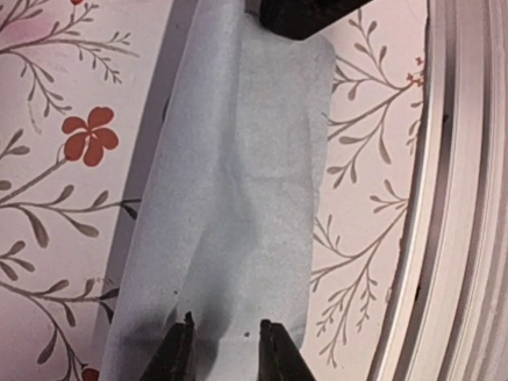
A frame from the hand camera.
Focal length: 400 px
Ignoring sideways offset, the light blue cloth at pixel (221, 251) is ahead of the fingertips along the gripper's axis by 27 mm.
